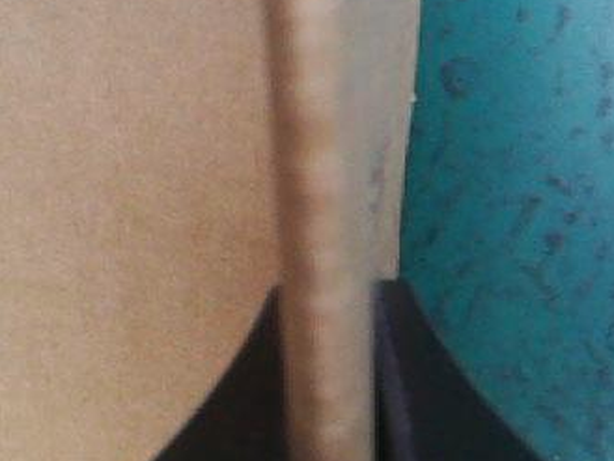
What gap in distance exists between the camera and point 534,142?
20.3cm

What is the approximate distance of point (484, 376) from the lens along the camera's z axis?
0.210 m

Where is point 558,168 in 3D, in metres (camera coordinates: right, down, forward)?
(0.055, -0.013, 0.202)

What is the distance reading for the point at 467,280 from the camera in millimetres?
211

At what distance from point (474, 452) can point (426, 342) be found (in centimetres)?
2.2

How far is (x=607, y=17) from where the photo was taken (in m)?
0.195

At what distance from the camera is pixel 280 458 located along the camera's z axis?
82 millimetres

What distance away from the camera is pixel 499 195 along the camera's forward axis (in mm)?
207

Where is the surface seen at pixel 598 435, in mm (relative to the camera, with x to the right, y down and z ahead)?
(61, 43, 202)

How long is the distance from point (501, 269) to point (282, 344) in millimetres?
115

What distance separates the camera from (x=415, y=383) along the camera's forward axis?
9.4cm

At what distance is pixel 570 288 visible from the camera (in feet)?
0.663

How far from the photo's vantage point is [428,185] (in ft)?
0.699

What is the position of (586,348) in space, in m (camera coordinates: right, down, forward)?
(0.060, 0.025, 0.202)
